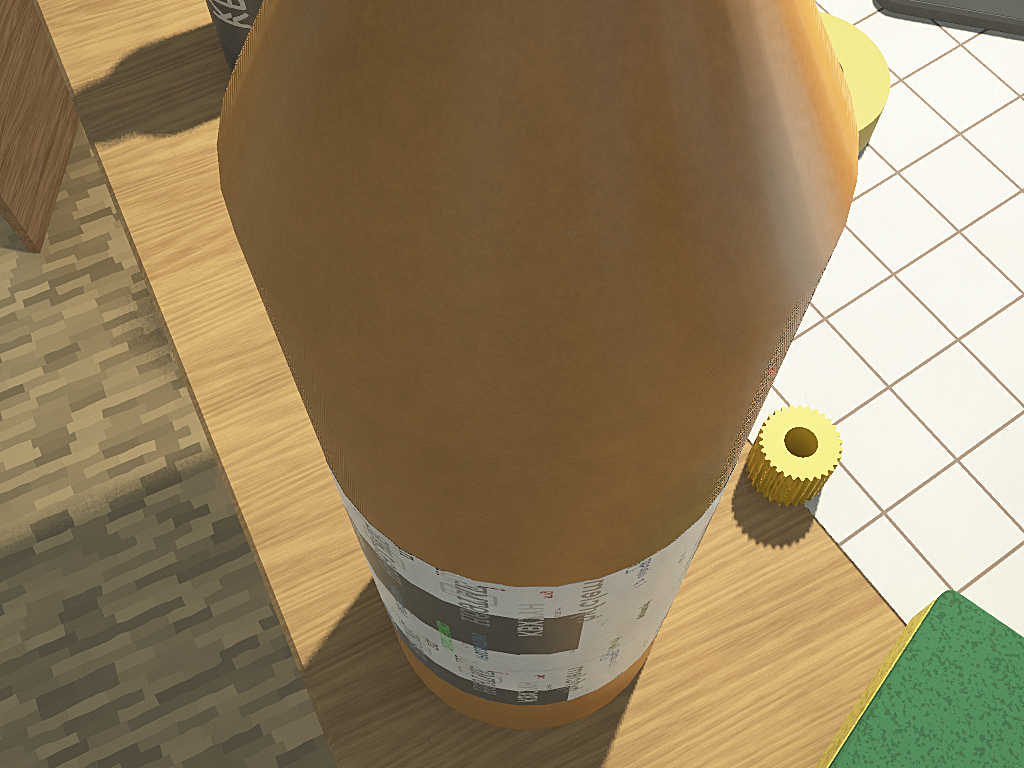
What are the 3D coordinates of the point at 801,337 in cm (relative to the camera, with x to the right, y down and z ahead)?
(10.5, -1.7, 40.1)

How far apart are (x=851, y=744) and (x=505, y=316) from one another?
23.1 centimetres

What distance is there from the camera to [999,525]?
368mm

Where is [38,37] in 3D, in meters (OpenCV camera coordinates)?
(-0.538, -0.394, 1.255)

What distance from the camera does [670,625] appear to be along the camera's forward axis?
355 millimetres

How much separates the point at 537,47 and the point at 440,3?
0.010 m

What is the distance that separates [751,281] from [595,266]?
0.022 meters

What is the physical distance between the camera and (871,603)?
358 millimetres

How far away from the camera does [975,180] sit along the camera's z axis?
17.00 inches

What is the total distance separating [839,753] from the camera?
30.6 cm

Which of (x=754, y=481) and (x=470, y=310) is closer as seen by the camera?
(x=470, y=310)

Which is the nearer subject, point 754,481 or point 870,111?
point 754,481

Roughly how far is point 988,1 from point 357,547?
344mm

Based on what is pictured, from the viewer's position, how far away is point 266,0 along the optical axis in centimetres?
13.6

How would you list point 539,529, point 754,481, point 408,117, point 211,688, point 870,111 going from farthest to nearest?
point 211,688 → point 870,111 → point 754,481 → point 539,529 → point 408,117

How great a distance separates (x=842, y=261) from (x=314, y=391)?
0.299 meters

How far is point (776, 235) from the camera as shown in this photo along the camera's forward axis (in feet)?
0.431

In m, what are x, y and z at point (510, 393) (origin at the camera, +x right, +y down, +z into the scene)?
(0.000, 0.001, 0.132)

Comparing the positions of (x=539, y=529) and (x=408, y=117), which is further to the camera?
(x=539, y=529)

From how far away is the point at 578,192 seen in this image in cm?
11.7

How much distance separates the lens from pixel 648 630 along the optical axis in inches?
10.97

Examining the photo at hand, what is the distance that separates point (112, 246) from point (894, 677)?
3.819ft

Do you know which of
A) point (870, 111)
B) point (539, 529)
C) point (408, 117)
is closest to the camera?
point (408, 117)
